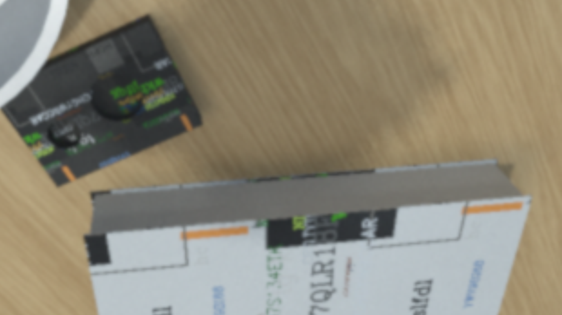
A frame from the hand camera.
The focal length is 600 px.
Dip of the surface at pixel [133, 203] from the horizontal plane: 90 degrees
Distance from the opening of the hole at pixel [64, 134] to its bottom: 0.7 cm
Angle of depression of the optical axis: 58 degrees
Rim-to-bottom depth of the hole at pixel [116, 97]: 0.5 cm
